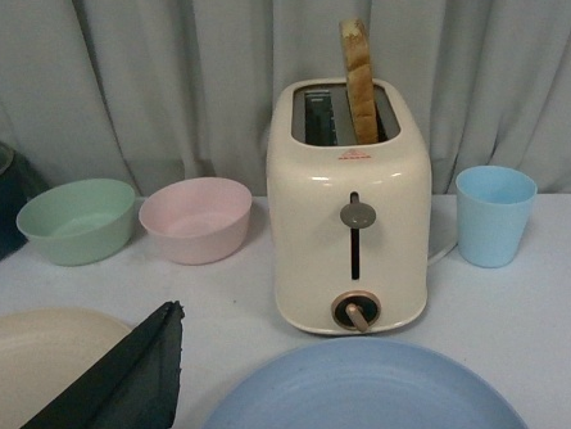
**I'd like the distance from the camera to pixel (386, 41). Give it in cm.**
47.3 centimeters

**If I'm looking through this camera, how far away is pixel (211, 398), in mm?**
391 millimeters

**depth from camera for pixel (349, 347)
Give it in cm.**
39.0 centimeters

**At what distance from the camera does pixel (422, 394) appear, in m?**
0.366 meters

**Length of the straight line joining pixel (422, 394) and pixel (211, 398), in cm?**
15.6 centimeters

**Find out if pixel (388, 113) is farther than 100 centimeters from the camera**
no

